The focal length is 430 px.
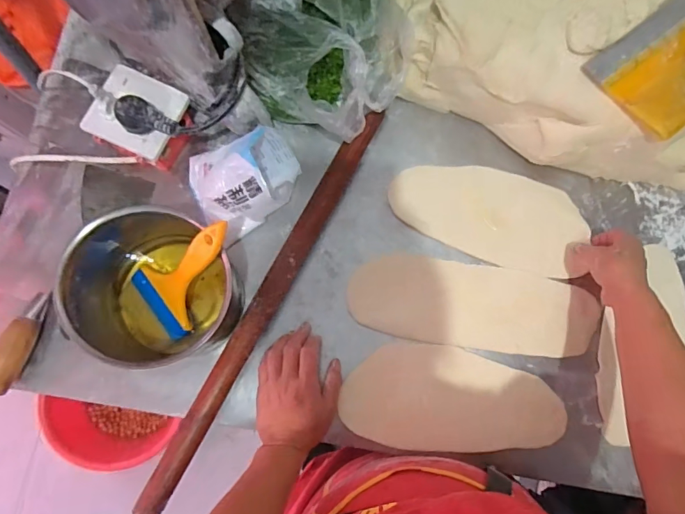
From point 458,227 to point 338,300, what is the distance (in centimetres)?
19.0

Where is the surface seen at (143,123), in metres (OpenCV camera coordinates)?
(-0.202, -0.135, 0.498)

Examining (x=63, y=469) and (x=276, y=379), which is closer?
(x=276, y=379)

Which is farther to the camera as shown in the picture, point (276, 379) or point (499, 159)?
point (499, 159)

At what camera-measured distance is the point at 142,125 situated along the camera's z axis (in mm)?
502

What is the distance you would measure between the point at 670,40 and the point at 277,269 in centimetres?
51.7

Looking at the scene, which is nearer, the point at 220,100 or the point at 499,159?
the point at 220,100

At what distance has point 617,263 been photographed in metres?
0.443

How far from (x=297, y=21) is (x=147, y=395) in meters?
0.448

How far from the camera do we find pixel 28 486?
3.779ft

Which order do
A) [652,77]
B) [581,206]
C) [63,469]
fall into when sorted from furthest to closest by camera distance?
[63,469] → [581,206] → [652,77]

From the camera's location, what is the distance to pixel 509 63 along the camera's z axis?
0.506 metres

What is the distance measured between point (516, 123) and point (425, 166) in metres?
0.129

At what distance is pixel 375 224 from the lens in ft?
1.827

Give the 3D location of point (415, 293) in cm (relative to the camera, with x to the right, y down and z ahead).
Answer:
(9.5, 4.7, 53.2)

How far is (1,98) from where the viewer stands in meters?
1.076

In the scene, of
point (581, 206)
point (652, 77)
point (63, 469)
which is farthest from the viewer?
point (63, 469)

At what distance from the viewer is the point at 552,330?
52.3 cm

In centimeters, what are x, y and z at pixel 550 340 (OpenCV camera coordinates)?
(27.4, 11.0, 51.9)

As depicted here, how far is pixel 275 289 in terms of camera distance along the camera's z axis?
512mm

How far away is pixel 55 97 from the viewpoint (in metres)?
0.594

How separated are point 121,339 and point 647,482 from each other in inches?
20.91

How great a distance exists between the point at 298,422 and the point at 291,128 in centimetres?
37.2
